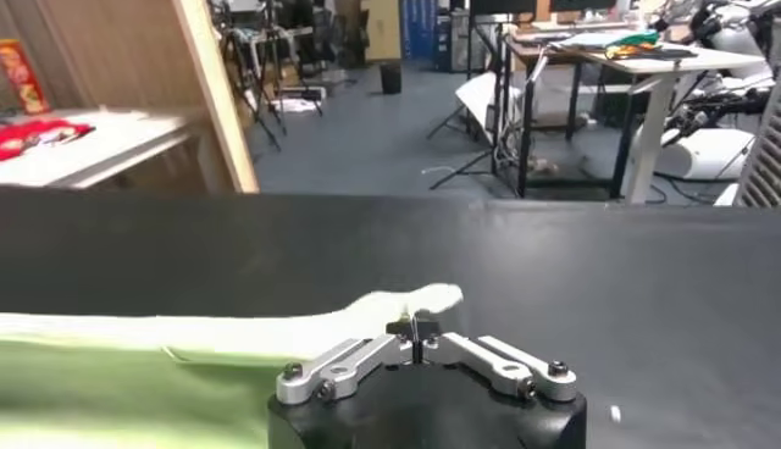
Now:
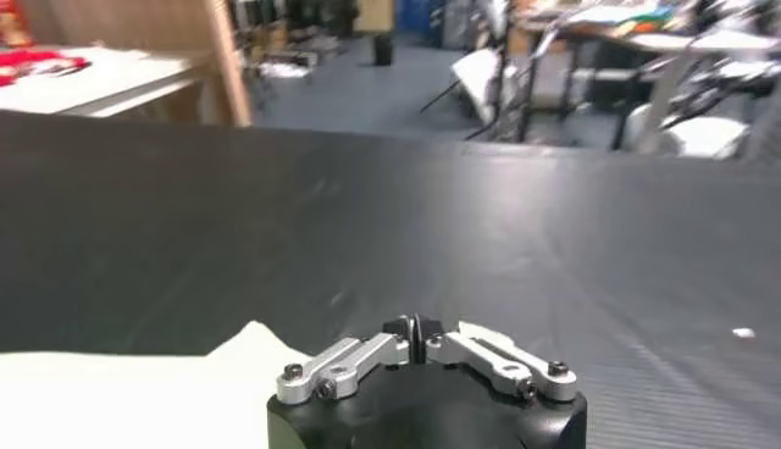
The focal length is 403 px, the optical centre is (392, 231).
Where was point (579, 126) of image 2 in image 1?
[586, 143]
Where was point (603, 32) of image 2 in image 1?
[595, 54]
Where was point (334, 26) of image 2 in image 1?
[344, 58]
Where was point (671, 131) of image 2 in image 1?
[678, 144]
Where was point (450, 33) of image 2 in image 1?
[457, 57]
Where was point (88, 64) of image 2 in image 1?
[91, 129]
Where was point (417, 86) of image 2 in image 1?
[425, 112]
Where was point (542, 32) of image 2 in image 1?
[537, 57]
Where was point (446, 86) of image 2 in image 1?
[451, 110]
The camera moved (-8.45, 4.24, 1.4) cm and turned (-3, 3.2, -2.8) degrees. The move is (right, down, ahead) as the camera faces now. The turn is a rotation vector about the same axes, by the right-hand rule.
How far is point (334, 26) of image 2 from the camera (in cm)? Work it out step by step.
Match in image 1: (344, 58)
Lens distortion: small
Corrected for the turn = (344, 58) rotated by (3, -3.2, 2.8) degrees = (329, 28)
Parallax in x = 329 - 334 = -5 px, too small to triangulate
Depth by eye: about 635.9 cm
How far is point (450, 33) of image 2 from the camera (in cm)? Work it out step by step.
Match in image 1: (457, 57)
Lens distortion: small
Corrected for the turn = (457, 57) rotated by (3, -3.2, 2.8) degrees = (444, 36)
Parallax in x = 444 - 450 = -6 px, too small to triangulate
Depth by eye: about 570.3 cm
